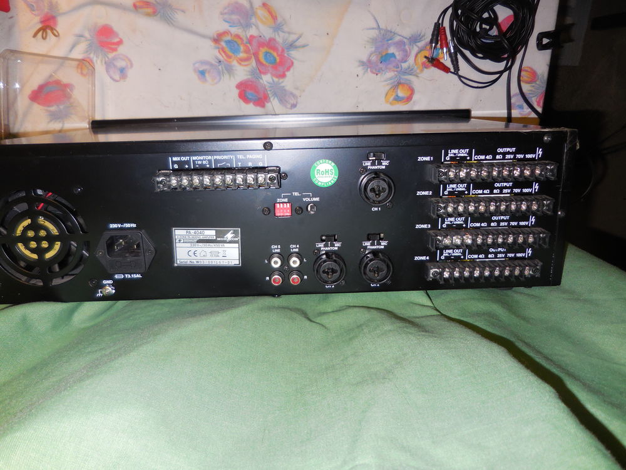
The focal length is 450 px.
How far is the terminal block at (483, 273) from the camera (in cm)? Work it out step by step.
Endpoints: (426, 273), (540, 270)
True size ≈ 8.7 cm
Apparent size = √((540 - 426)² + (273 - 270)²) = 114 px
Depth = focal length × true size / apparent size = 450 × 8.7 / 114 = 34.3 cm
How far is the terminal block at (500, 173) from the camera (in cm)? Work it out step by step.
Endpoints: (428, 173), (558, 170)
True size ≈ 9.3 cm
Apparent size = √((558 - 428)² + (173 - 170)²) = 130 px
Depth = focal length × true size / apparent size = 450 × 9.3 / 130 = 32.2 cm
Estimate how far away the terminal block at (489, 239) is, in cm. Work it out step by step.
Endpoints: (428, 240), (549, 236)
True size ≈ 9.0 cm
Apparent size = √((549 - 428)² + (240 - 236)²) = 121 px
Depth = focal length × true size / apparent size = 450 × 9.0 / 121 = 33.5 cm
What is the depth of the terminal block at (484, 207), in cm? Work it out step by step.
Endpoints: (430, 207), (553, 204)
True size ≈ 9.0 cm
Apparent size = √((553 - 430)² + (207 - 204)²) = 123 px
Depth = focal length × true size / apparent size = 450 × 9.0 / 123 = 32.9 cm
